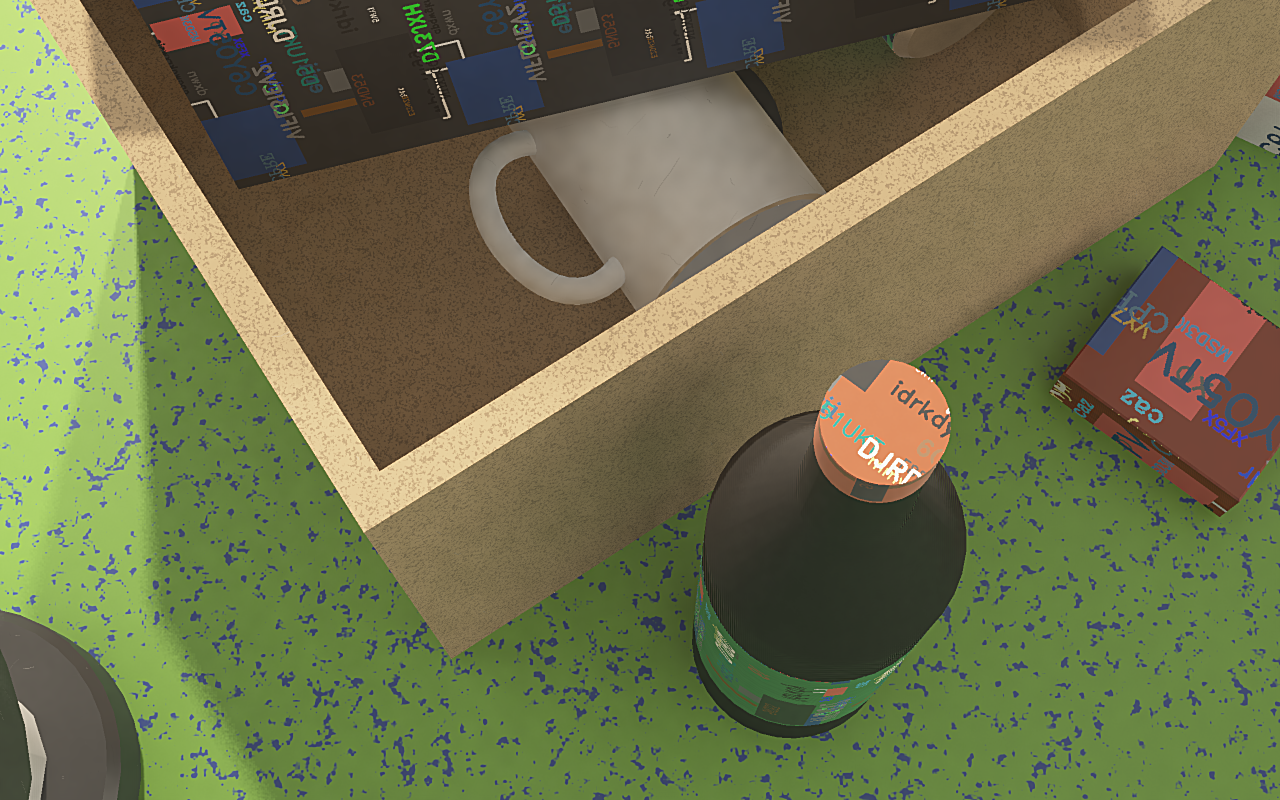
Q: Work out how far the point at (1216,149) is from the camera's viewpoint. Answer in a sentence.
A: Looking through the camera, the point at (1216,149) is about 28.6 inches away.
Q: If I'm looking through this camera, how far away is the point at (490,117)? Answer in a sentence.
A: From the lens, the point at (490,117) is about 24.6 inches away.
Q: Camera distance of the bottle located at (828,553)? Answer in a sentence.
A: Measured from the camera, the bottle located at (828,553) is 18.4 inches away.
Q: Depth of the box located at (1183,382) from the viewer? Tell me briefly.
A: The box located at (1183,382) sits 27.5 inches from the camera.
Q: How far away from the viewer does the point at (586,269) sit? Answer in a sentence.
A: In camera coordinates, the point at (586,269) has a depth of 29.1 inches.
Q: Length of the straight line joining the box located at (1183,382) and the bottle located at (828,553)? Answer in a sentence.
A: Measured point to point, the box located at (1183,382) and the bottle located at (828,553) are 11.3 inches apart.
